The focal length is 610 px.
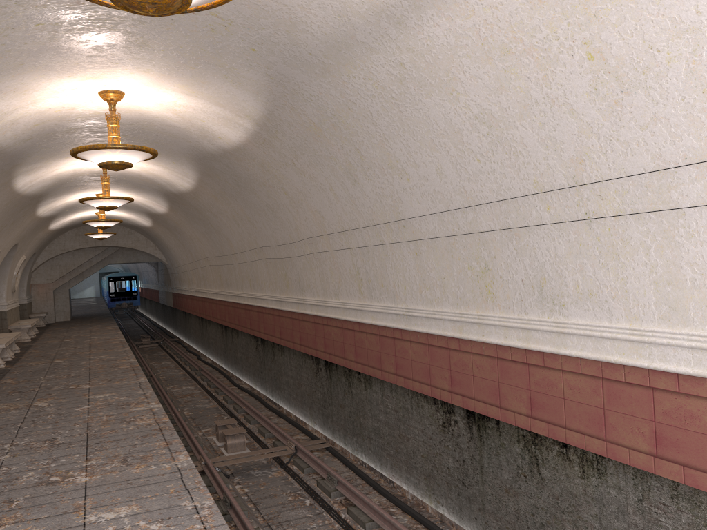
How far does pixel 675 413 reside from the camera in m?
3.73

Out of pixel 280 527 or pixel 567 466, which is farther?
pixel 280 527

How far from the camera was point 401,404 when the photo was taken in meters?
7.33

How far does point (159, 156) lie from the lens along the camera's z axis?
36.4 feet

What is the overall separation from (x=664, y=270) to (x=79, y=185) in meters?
13.6

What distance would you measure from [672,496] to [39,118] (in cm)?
801

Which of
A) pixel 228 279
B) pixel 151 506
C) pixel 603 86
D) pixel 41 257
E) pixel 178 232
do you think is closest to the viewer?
pixel 603 86

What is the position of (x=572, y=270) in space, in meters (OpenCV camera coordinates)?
(1.57, 0.04, 4.39)

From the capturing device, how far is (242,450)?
9.72 meters

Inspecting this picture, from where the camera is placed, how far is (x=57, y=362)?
13.2 meters

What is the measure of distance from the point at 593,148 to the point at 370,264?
156 inches

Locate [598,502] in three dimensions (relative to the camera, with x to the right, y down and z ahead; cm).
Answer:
(180, 174, 448)

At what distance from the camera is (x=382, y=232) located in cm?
696

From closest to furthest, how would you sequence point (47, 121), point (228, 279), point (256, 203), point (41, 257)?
point (47, 121), point (256, 203), point (228, 279), point (41, 257)

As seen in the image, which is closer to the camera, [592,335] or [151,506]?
[592,335]

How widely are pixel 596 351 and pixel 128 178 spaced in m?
12.0

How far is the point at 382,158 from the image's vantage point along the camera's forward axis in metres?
6.10

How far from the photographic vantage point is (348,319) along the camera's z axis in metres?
8.36

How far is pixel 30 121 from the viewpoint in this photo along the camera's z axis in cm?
785

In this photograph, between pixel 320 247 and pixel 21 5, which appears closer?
pixel 21 5

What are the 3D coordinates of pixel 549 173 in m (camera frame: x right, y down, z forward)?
(1.37, -0.64, 4.30)

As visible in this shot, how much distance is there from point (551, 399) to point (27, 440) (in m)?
5.61

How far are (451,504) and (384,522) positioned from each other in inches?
29.0
